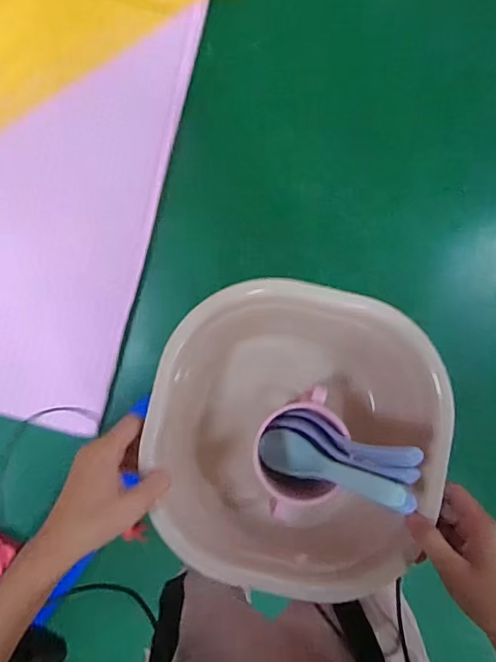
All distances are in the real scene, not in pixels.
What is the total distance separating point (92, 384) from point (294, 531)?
91.8 cm

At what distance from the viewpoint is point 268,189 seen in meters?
1.306

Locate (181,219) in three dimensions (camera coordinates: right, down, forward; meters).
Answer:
(-0.165, -0.276, 1.250)

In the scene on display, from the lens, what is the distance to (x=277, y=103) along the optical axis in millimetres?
1260

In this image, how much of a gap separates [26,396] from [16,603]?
1.052 m

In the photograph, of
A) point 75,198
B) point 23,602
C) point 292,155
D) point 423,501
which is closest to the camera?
point 23,602

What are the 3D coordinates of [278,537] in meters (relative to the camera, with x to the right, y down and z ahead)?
(0.028, 0.187, 0.457)

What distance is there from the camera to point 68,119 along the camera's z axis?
110.1 centimetres

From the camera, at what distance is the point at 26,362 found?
1.288 meters

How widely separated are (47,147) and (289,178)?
0.590 meters

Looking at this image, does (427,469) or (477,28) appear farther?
(477,28)

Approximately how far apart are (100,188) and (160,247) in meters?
0.195

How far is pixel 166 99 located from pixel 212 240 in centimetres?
34.2

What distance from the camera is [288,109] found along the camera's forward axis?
49.86 inches

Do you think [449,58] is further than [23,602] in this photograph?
Yes

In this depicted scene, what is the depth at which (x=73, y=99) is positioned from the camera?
3.552 ft

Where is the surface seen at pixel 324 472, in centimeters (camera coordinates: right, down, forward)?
(6.3, 11.6, 41.4)

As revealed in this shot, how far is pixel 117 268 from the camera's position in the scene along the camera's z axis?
122.5 centimetres

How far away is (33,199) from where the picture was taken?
1.180 m

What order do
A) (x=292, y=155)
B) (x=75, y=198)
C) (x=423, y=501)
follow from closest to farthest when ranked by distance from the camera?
(x=423, y=501) → (x=75, y=198) → (x=292, y=155)

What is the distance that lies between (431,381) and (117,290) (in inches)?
37.40

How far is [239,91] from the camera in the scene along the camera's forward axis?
1222 mm

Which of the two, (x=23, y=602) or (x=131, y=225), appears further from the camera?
(x=131, y=225)
